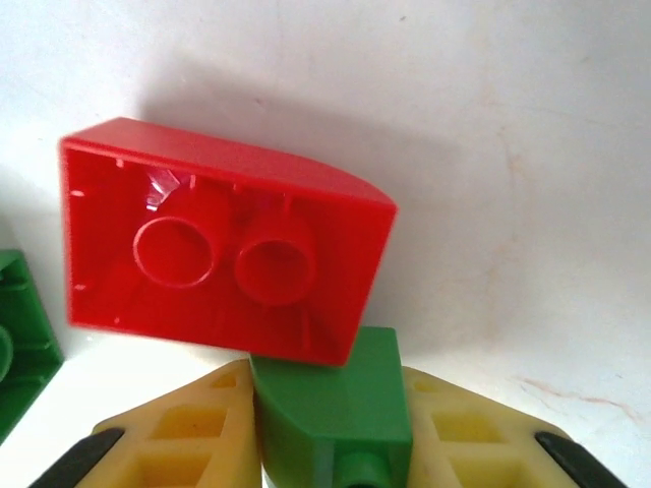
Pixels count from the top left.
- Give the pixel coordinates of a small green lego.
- (x=337, y=403)
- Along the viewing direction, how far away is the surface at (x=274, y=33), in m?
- 0.069 metres
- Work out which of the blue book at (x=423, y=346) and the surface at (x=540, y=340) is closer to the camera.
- no blue book visible
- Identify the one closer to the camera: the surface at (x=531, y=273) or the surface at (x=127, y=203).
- the surface at (x=127, y=203)
